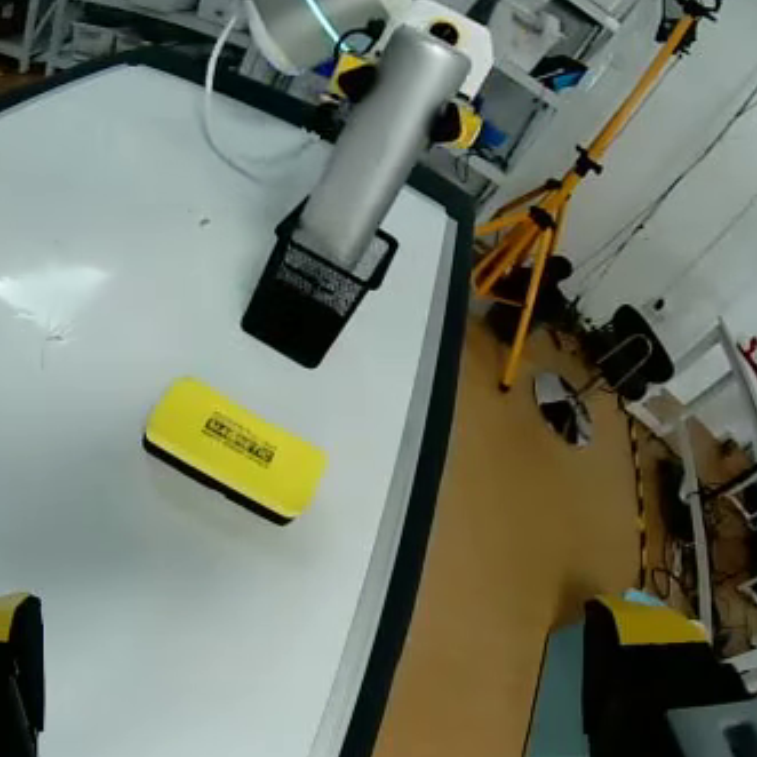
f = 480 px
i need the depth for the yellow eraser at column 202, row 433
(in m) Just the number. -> 0.283
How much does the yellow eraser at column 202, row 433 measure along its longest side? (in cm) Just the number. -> 10.8
